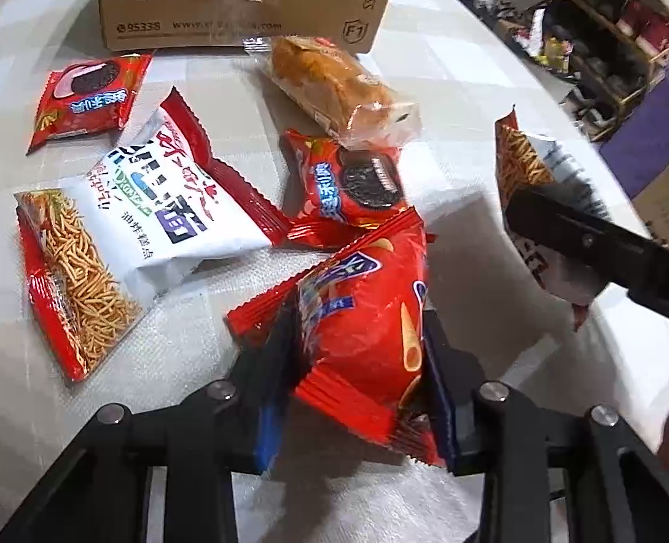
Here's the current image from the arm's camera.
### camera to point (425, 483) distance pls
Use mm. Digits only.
126

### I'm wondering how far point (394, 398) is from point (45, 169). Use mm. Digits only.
190

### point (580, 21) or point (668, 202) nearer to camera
point (668, 202)

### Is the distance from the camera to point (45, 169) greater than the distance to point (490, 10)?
Nope.

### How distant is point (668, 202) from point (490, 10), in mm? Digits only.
1616

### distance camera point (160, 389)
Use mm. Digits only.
121

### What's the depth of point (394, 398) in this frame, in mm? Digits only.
92

